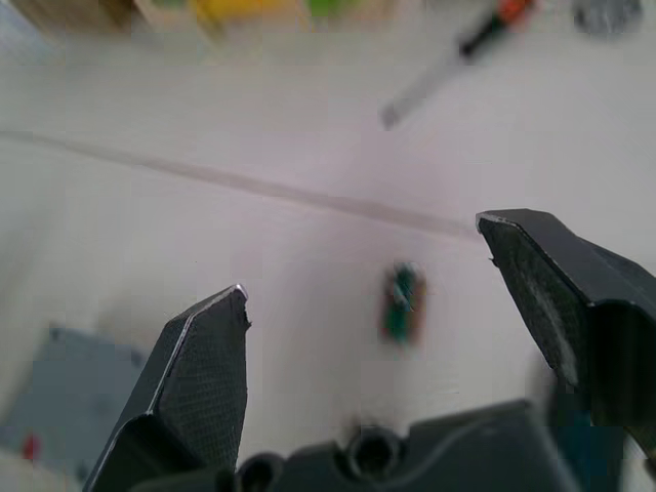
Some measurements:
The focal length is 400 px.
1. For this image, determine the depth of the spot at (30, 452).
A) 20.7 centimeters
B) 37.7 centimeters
A) 20.7 centimeters
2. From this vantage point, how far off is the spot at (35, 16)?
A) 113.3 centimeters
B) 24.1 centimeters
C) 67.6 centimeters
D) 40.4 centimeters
D) 40.4 centimeters
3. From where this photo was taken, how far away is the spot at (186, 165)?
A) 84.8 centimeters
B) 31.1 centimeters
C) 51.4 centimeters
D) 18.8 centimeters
B) 31.1 centimeters
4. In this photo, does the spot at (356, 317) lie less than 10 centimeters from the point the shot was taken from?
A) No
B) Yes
A) No
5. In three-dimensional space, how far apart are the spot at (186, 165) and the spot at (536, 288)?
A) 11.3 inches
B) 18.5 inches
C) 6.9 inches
A) 11.3 inches
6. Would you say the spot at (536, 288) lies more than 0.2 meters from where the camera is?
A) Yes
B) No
B) No
